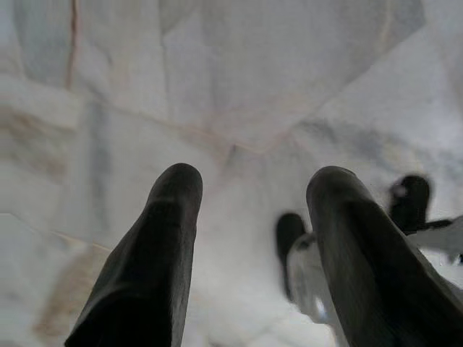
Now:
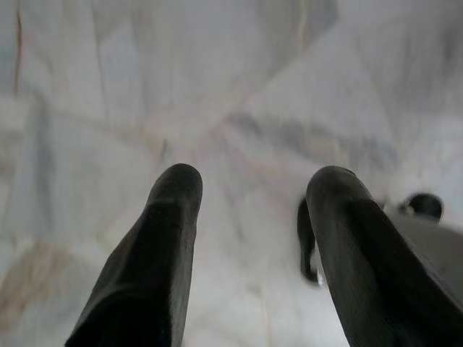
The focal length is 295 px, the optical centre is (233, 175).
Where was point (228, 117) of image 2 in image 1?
[302, 122]
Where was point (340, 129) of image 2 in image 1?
[416, 140]
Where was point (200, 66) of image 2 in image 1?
[274, 66]
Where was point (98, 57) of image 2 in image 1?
[162, 51]
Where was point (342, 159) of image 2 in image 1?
[417, 170]
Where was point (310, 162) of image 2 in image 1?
[384, 172]
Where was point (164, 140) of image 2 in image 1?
[233, 144]
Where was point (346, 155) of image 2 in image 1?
[421, 166]
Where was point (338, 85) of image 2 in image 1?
[417, 94]
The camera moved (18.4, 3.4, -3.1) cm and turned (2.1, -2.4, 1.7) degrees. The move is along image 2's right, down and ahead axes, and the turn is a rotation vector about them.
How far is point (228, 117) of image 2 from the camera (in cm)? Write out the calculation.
Match in image 1: (302, 122)
Lens distortion: small
With the camera's turn undone = (302, 122) rotated by (-2.1, 2.4, -1.7) degrees = (313, 130)
Disparity in x = 313 − 228 = 85 px
Pixels from centre = 313 − 233 = 80 px
Depth = (focal length × move right − pixels from centre × move ahead) ÷ disparity = (295 × 18.4 − 80 × (-3.1)) ÷ 85 = (5428 − (-248)) ÷ 85 = 5676 ÷ 85 = 66.8 cm
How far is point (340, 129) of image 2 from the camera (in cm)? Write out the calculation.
Match in image 1: (416, 140)
Lens distortion: small
With the camera's turn undone = (416, 140) rotated by (-2.1, 2.4, -1.7) degrees = (432, 144)
Disparity in x = 432 − 340 = 92 px
Pixels from centre = 432 − 233 = 199 px
Depth = (focal length × move right − pixels from centre × move ahead) ÷ disparity = (295 × 18.4 − 199 × (-3.1)) ÷ 92 = (5428 − (-616.9)) ÷ 92 = 6044.9 ÷ 92 = 65.7 cm
